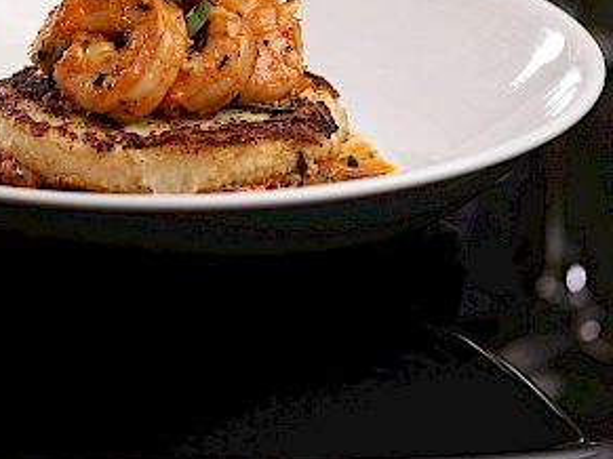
Can you tell how far the grilled grits cake near (154, 89) is from the camera (mm)? Use a full sentence. The distance between the camera and the grilled grits cake near (154, 89) comes out to 921 mm.
What's the distance between the grilled grits cake near (154, 89) and the pile of shrimp near (163, 51) (mm)? Use a full sentence. The grilled grits cake near (154, 89) and the pile of shrimp near (163, 51) are 11 mm apart.
Depth of the pile of shrimp from the viewer (mm)? Tell me briefly. The depth at the pile of shrimp is 923 mm.
Depth of the surface at (380, 118) from the viewer (mm)? Tell me briefly. The surface at (380, 118) sits 1010 mm from the camera.
Looking at this photo, what's the depth of the surface at (230, 125) (mm)? Use a full sentence. From the lens, the surface at (230, 125) is about 928 mm away.
For this image, is the surface at (464, 64) less than 400 mm away from the camera? Nope.
What's the 3D distance the surface at (230, 125) to the surface at (472, 51) (mm)? Use a full sentence. The 3D distance between the surface at (230, 125) and the surface at (472, 51) comes to 110 mm.
Estimate depth: the surface at (472, 51). Measure in mm. Use a full sentence. In this image, the depth of the surface at (472, 51) is roughly 1004 mm.
